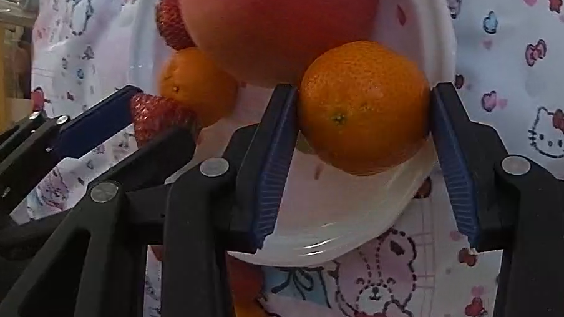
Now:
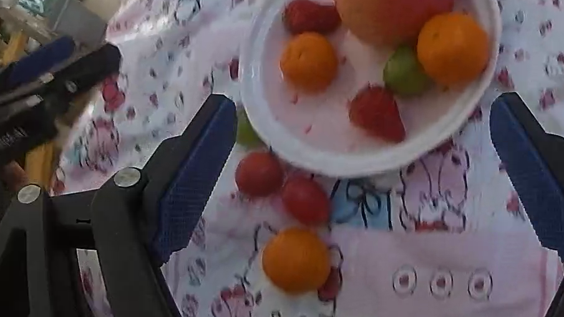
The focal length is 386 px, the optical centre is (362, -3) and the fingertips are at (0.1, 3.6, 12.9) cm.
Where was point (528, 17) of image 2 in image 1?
[505, 26]
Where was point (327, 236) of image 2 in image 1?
[264, 304]
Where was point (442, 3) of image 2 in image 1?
[354, 5]
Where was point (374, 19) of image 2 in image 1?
[239, 54]
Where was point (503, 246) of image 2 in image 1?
out of view
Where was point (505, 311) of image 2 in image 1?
out of view
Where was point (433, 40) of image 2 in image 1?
[328, 93]
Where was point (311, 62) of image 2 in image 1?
[192, 94]
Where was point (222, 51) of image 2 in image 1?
[120, 65]
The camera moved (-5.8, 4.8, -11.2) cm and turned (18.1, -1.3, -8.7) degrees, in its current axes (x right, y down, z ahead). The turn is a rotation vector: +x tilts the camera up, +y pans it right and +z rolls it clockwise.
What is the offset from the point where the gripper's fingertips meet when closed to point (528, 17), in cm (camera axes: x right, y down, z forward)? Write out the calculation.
In image 1: (505, 26)
Lens distortion: large, but it mostly cancels out here
Without the rotation = (505, 26) rotated by (-18.1, 1.3, 8.7) degrees = (512, 182)
Disparity in y = 182 - 17 = 165 px
Pixels from centre = 182 - (-3) = 185 px
Depth = (focal length * move down - pixels from centre * move ahead) / disparity = (386 * 4.8 - 185 * (-11.2)) / 165 = (1852.8 - (-2072)) / 165 = 3924.8 / 165 = 23.8 cm
Right of the camera ~ 10.9 cm
Down from the camera ~ 1.3 cm
Offset = (right, down, depth) - fingertips = (10.9, 1.3, 23.8) - (0.1, 3.6, 12.9) = (10.8, -2.3, 10.9) cm
If I closed now, would that point be between the fingertips? no
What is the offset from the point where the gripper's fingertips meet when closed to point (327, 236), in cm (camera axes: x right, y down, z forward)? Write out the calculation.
In image 1: (264, 304)
Lens distortion: too large to triangulate
Depth ~ 21.2 cm
Right of the camera ~ -2.2 cm
Down from the camera ~ 15.3 cm
Offset = (right, down, depth) - fingertips = (-2.2, 15.3, 21.2) - (0.1, 3.6, 12.9) = (-2.3, 11.7, 8.3) cm
If I closed now, would that point be between the fingertips? no
